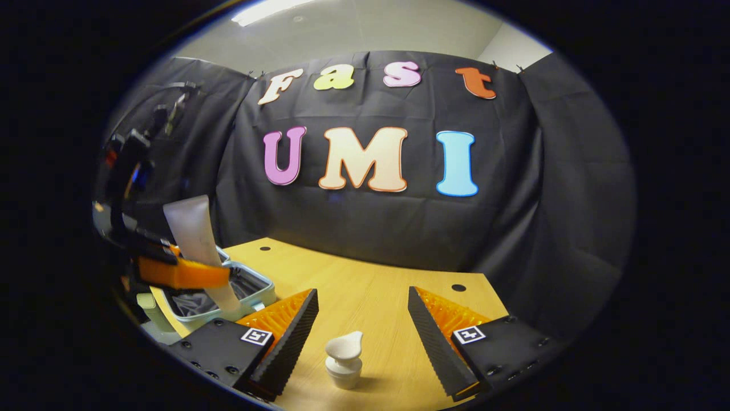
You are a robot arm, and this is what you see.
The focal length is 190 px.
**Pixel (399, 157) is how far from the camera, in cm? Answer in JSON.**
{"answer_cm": 70.4}

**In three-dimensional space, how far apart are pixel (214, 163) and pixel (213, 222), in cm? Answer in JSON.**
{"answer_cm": 44.1}

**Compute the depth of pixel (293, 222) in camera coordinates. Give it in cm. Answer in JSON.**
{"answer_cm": 83.5}

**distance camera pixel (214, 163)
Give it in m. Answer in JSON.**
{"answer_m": 0.829}

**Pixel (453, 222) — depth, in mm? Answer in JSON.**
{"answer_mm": 676}

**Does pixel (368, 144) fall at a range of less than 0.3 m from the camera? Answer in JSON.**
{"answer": false}

